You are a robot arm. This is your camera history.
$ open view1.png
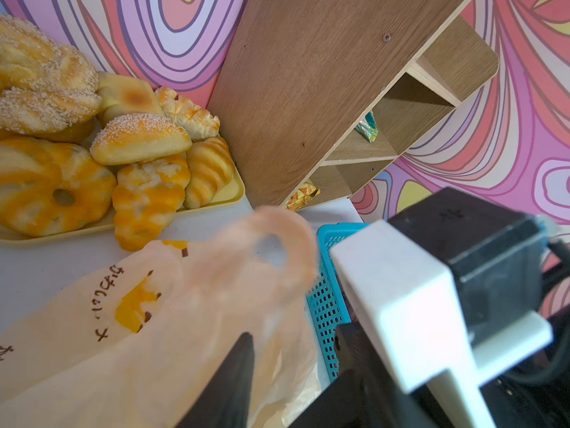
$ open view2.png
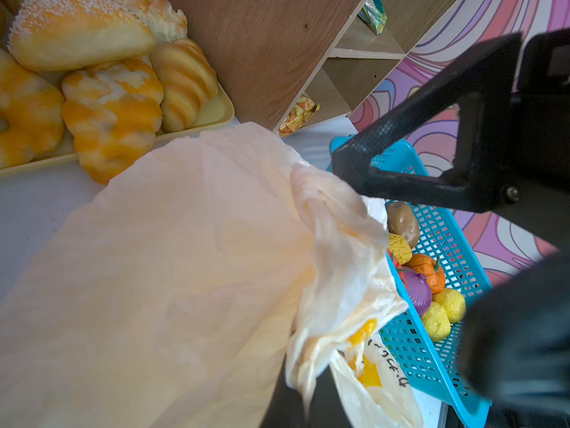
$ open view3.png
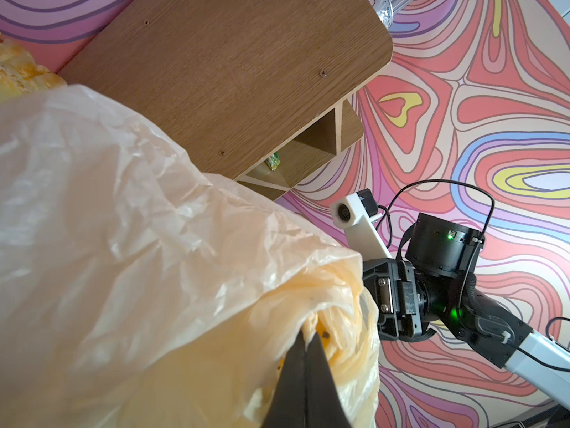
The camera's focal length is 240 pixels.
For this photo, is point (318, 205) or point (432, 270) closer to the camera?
point (432, 270)
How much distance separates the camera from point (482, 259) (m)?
0.569 m
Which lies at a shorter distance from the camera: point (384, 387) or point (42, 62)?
point (42, 62)
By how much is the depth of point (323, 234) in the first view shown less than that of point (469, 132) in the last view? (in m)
0.201 m
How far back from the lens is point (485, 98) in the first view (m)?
0.466 m
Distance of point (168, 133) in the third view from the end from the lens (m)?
0.331 m
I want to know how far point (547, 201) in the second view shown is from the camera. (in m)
0.082 m
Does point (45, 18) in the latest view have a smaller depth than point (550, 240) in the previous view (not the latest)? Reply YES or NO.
NO
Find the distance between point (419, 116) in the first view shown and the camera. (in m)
0.500 m
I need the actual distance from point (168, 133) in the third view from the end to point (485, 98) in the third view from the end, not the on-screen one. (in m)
0.605 m
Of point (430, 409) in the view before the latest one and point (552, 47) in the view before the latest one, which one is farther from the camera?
point (430, 409) in the view before the latest one
